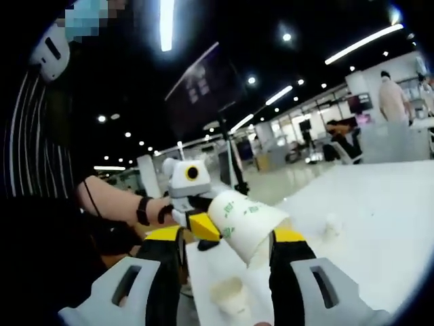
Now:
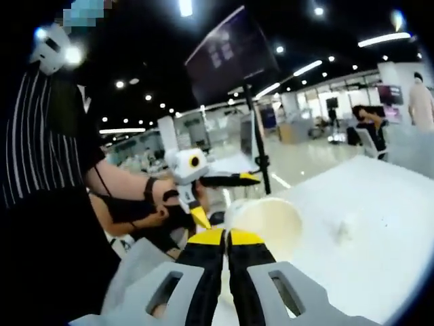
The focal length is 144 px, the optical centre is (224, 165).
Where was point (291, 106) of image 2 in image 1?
[266, 135]
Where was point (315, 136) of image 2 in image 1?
[293, 161]
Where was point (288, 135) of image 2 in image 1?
[266, 164]
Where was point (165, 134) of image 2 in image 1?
[145, 172]
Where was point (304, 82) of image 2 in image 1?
[276, 110]
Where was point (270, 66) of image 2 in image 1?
[242, 97]
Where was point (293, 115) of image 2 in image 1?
[269, 144]
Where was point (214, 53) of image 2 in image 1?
[192, 89]
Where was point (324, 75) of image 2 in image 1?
[295, 99]
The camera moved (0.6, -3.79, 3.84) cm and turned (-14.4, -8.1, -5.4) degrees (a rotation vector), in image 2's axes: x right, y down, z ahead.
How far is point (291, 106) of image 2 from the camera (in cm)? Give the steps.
Same point in image 1: (266, 135)
Lens distortion: too large to triangulate
Depth: about 499.8 cm
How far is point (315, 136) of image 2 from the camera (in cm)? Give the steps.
Same point in image 1: (293, 161)
Lens distortion: too large to triangulate
Depth: about 471.6 cm
